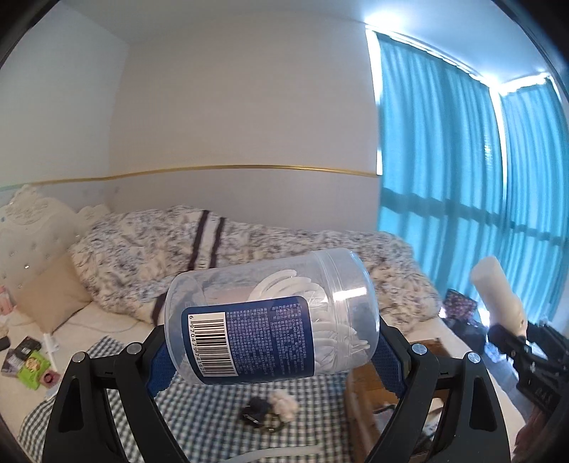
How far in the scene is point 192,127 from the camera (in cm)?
125.0

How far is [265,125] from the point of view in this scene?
123.1 cm

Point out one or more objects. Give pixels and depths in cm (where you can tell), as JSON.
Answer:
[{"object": "clear plastic jar", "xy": [270, 317]}, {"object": "white fluffy ball", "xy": [285, 406], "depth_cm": 35.8}, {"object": "cardboard box", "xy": [359, 388], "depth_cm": 29.8}, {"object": "checked cloth", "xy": [213, 402], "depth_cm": 39.6}]

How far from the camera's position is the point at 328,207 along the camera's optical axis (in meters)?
1.32

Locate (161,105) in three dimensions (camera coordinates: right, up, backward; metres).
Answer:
(-0.835, 1.014, -1.213)

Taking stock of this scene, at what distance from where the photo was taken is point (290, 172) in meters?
1.29

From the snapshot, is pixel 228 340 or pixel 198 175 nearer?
pixel 228 340

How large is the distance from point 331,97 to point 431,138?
0.82 m

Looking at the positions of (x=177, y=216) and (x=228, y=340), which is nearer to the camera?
(x=228, y=340)

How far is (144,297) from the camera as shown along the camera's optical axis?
66.7cm

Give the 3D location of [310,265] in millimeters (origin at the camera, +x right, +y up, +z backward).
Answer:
(15, -9, -94)

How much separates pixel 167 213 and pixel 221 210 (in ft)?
1.34

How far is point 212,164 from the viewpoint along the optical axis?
1.30 metres

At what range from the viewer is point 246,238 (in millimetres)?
1081

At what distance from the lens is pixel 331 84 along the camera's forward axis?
1.13 metres

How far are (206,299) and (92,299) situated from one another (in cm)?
102.7

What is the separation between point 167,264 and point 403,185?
1520 mm

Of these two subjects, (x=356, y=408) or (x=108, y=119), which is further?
(x=108, y=119)
